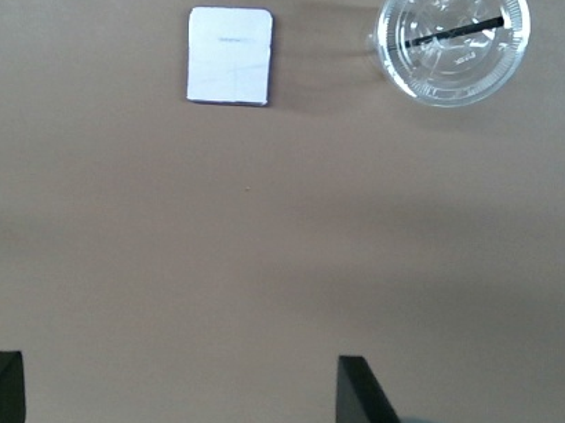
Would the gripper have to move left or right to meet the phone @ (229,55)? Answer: right
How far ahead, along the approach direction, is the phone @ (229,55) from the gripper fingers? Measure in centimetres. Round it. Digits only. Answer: 35
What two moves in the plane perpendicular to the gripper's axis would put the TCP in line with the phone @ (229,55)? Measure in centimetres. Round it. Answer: 2 to the right and 13 up
